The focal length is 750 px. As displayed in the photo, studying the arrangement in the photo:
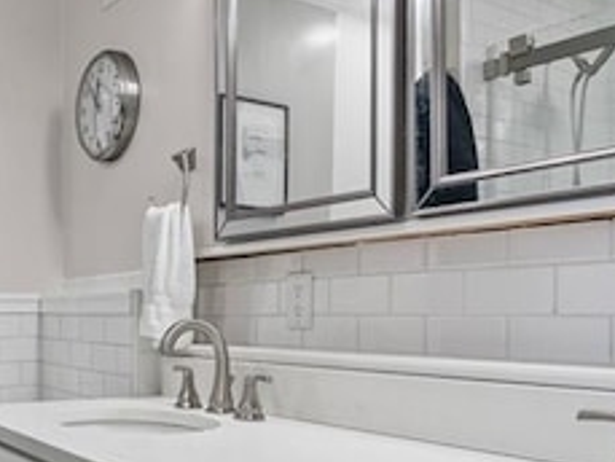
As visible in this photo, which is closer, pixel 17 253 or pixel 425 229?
pixel 425 229

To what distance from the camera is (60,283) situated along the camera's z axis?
7.99 ft

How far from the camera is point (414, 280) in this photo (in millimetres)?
1405

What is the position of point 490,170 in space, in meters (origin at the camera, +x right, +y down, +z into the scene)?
(0.26, -0.09, 1.29)

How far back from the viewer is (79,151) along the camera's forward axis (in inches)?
95.0

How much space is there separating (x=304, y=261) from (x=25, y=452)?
69cm

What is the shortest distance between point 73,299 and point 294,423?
101cm

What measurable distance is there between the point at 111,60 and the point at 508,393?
1561 mm

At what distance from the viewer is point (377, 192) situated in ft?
4.71

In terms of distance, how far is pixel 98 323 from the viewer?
204 centimetres

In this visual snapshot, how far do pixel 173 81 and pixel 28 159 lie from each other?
2.43ft

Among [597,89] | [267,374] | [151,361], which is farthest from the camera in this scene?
[151,361]

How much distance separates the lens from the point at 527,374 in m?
1.14

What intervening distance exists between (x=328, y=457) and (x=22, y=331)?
158 cm

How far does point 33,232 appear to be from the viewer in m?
2.42

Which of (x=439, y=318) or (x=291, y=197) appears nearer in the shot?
(x=439, y=318)

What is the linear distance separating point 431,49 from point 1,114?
1.58 m

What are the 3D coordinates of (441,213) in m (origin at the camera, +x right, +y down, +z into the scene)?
(0.20, -0.02, 1.35)

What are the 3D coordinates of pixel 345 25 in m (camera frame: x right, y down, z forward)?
(0.05, -0.38, 1.55)

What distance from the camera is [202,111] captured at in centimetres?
189

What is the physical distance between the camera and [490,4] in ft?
4.38

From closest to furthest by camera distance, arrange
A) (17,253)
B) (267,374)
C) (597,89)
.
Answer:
(597,89), (267,374), (17,253)

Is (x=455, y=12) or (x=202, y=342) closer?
(x=455, y=12)
